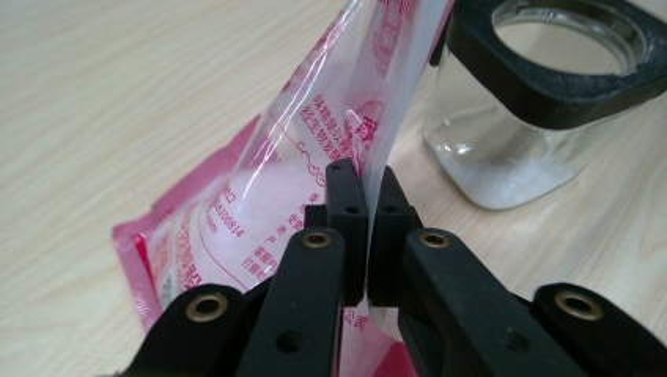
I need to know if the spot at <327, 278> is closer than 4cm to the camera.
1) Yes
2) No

2)

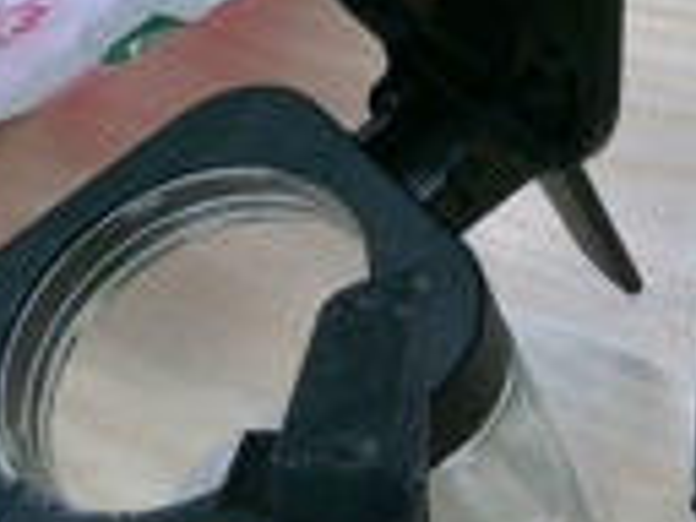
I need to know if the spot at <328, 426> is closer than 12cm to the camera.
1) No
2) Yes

2)

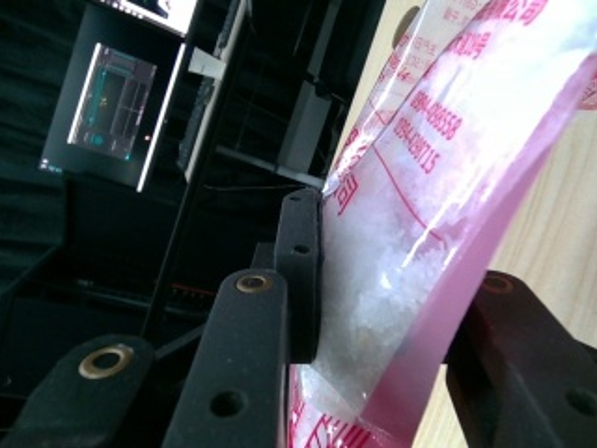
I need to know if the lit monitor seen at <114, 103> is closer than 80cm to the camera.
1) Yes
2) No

2)

